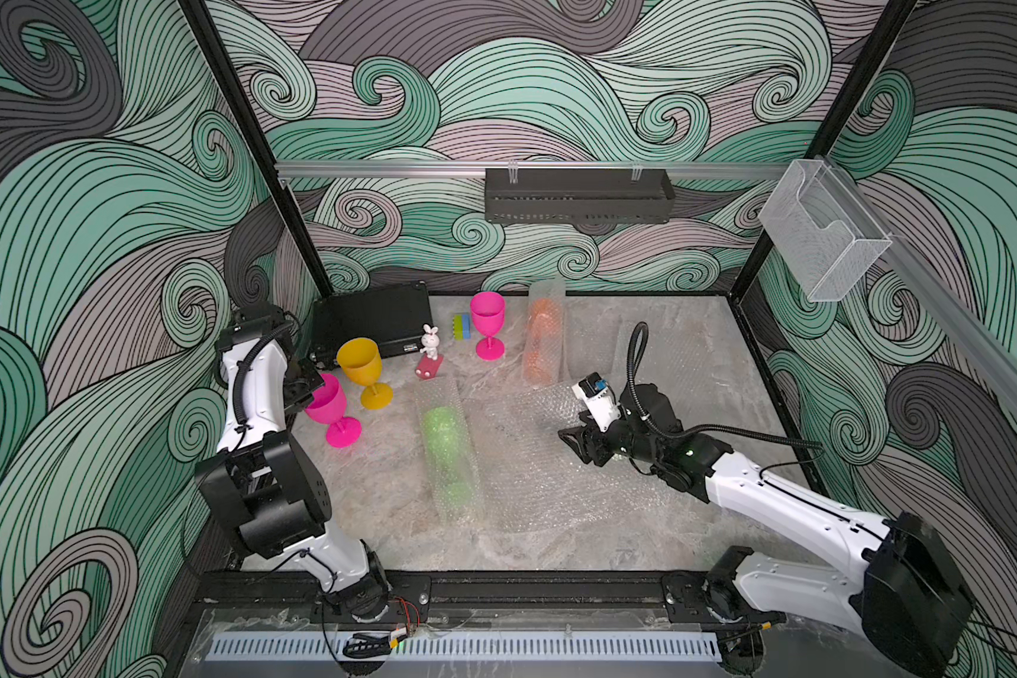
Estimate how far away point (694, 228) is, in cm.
111.6
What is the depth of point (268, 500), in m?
0.464
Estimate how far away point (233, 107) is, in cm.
85.5
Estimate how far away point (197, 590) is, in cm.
75.6
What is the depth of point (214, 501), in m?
0.426
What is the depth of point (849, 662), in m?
0.692
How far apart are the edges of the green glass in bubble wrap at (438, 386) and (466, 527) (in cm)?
28.6
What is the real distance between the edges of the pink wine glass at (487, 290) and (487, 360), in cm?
19.1
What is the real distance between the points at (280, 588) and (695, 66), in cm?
123.7
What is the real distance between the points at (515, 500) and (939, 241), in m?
0.846
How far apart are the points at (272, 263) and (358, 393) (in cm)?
36.3
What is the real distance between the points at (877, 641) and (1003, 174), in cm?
63.8
